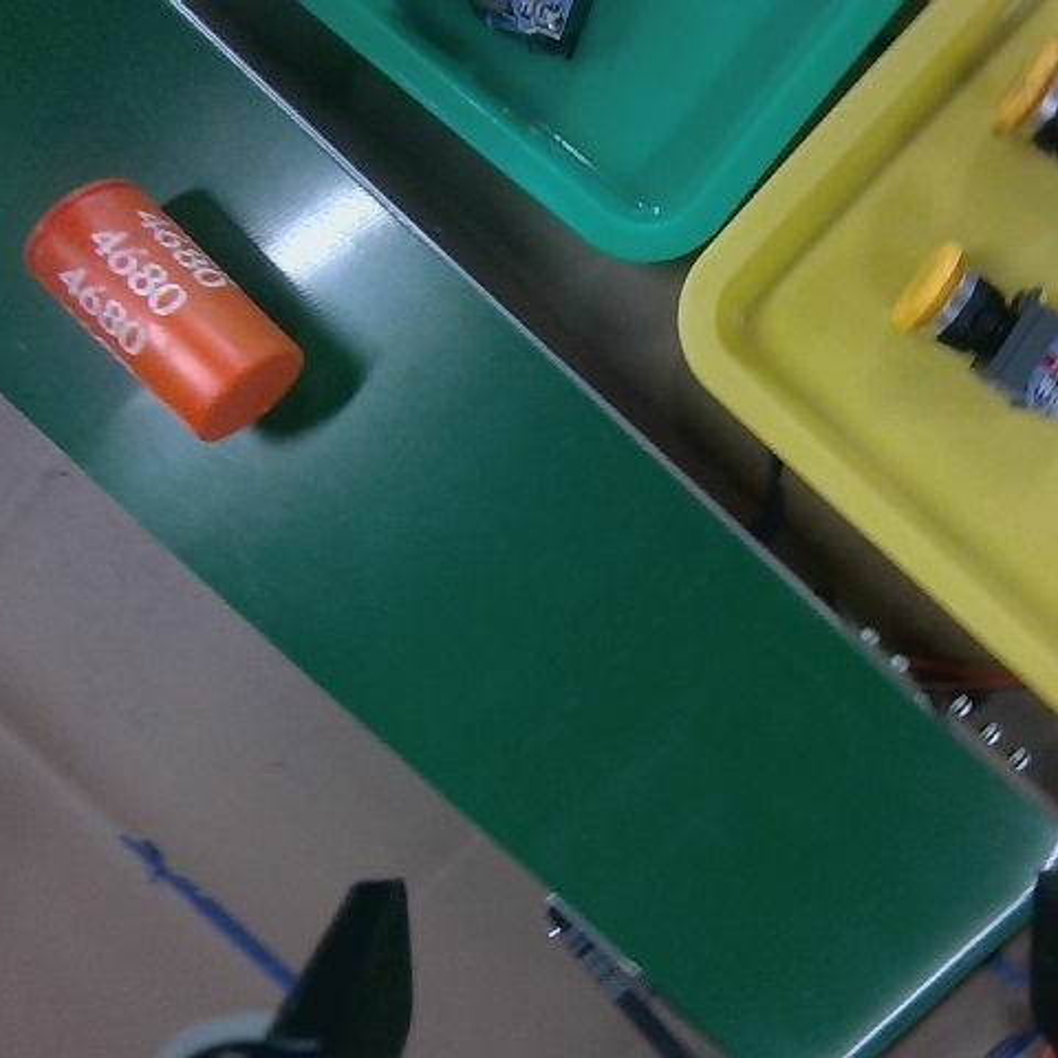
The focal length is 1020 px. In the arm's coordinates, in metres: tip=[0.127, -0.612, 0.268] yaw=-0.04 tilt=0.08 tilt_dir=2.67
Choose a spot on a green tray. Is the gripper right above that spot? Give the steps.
Green tray: at (642, 137)
Going straight down, the gripper lands at: (715, 657)
Gap right in the image ≈ -0.026 m
Gap up in the image ≈ 0.200 m
Image right, in the arm's axes = (cos(yaw), sin(yaw)) = (cos(-0.04), sin(-0.04)) = (0.999, -0.040)
Image up, in the arm's axes = (-sin(yaw), cos(yaw)) = (0.040, 0.999)
Move = gap right · image right + gap up · image up = -0.026 · (0.999, -0.040) + 0.200 · (0.040, 0.999) = (-0.018, 0.201) m
New position = tip + move = (0.127, -0.612) + (-0.018, 0.201) = (0.109, -0.411) m
Distance to move = √((-0.018)² + 0.201²) = 0.202 m
Lined up (within 0.02 m)? 0.202 ≥ 0.02, so no
